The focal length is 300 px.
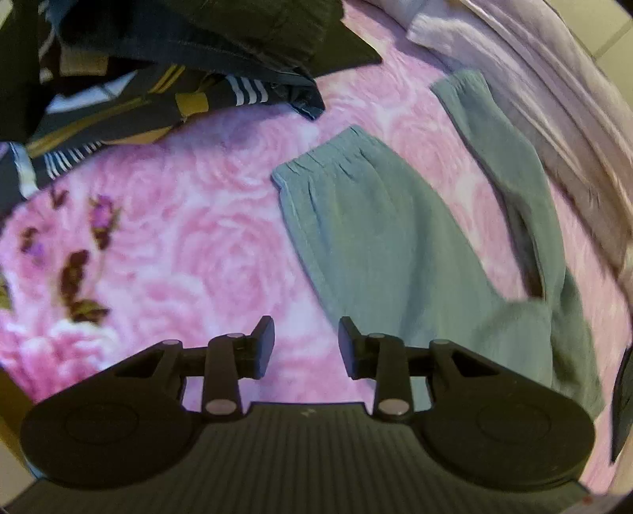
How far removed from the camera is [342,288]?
0.273 meters

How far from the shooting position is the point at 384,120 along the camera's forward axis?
1.177 feet

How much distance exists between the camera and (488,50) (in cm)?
36.4

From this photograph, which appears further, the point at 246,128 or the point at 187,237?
the point at 246,128

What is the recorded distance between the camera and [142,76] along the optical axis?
0.198 m

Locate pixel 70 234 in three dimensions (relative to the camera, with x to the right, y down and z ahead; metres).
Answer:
(-0.227, -0.022, 0.218)

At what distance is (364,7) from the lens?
0.452 meters

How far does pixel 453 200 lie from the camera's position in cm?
35.1

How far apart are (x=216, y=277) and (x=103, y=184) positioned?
154 mm

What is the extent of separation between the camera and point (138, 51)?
0.511 feet

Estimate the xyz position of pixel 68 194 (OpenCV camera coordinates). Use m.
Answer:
(-0.242, -0.064, 0.225)

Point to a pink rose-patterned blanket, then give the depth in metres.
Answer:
(178,245), 0.248 metres

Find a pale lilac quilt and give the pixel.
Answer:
[554,99]

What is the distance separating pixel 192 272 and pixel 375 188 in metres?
0.200

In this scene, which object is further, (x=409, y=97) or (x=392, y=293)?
(x=409, y=97)

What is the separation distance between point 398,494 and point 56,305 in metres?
0.293

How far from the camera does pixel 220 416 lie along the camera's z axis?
0.059 meters

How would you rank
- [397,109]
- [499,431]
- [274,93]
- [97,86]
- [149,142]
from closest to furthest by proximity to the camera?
1. [499,431]
2. [97,86]
3. [149,142]
4. [274,93]
5. [397,109]

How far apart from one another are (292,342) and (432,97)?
0.424 meters
